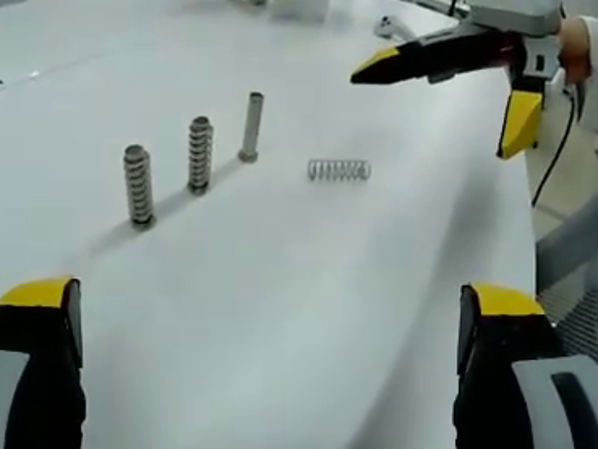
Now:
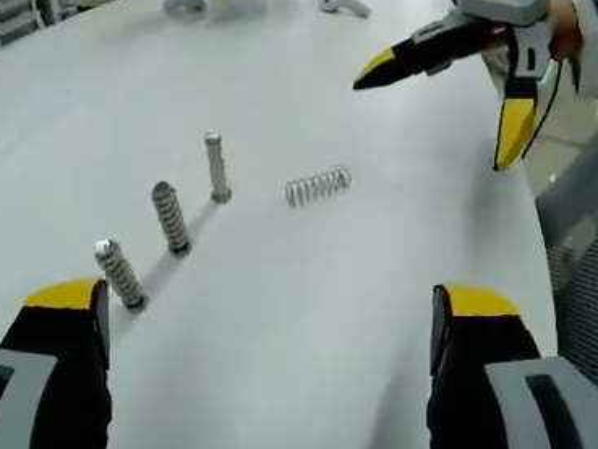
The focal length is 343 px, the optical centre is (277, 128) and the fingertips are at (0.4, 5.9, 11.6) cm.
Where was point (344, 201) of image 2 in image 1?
[361, 191]
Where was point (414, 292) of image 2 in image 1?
[416, 291]
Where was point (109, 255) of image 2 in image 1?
[138, 160]
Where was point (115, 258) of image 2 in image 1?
[143, 165]
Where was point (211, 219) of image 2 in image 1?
[234, 173]
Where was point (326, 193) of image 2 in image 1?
[345, 179]
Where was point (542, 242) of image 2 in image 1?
[534, 274]
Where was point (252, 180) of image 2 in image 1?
[279, 152]
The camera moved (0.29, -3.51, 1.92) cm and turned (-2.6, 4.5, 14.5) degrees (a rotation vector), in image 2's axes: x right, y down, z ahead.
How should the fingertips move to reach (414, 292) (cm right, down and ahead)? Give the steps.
Match in image 1: (416, 291)
Lens distortion: too large to triangulate
Depth by eye ≈ 18.7 cm
Right of the camera ≈ 8.6 cm
Down from the camera ≈ 10.4 cm
From the fingertips = (right, down, depth) - fingertips = (8.6, 10.4, 18.7) - (0.4, 5.9, 11.6) = (8.2, 4.5, 7.1) cm
Between the fingers? no
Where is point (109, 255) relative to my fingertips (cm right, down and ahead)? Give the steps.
Match in image 1: (138, 160)
Lens distortion: too large to triangulate
Depth by eye ≈ 15.3 cm
Right of the camera ≈ -8.7 cm
Down from the camera ≈ 6.5 cm
From the fingertips = (right, down, depth) - fingertips = (-8.7, 6.5, 15.3) - (0.4, 5.9, 11.6) = (-9.1, 0.6, 3.7) cm
Between the fingers? no
